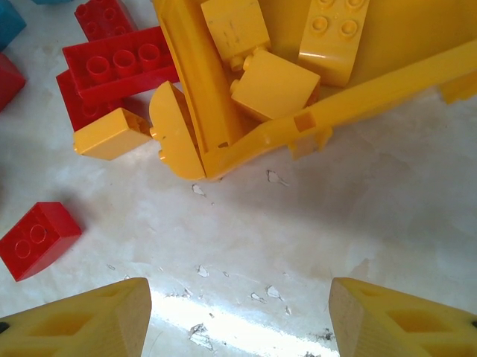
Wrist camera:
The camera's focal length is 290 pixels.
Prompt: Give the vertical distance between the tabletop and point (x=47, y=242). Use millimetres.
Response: Relative to the tabletop, the height of point (x=47, y=242) is 22mm.

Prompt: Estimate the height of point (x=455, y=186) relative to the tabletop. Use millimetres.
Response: Point (x=455, y=186) is 0mm above the tabletop.

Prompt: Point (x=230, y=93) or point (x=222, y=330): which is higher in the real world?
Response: The one that's higher is point (x=230, y=93).

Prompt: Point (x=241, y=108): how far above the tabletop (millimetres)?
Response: Relative to the tabletop, the height of point (x=241, y=108) is 28mm.

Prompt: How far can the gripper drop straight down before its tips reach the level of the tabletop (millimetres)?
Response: The fingertips are 95mm off the tabletop.

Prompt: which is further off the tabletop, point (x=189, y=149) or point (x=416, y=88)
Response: Of point (x=189, y=149) and point (x=416, y=88), point (x=416, y=88) is higher.

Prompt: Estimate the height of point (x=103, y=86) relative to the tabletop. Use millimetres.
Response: Relative to the tabletop, the height of point (x=103, y=86) is 40mm.

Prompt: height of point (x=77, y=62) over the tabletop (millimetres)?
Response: Point (x=77, y=62) is 42mm above the tabletop.

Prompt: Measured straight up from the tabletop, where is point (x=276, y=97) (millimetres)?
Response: Relative to the tabletop, the height of point (x=276, y=97) is 35mm.

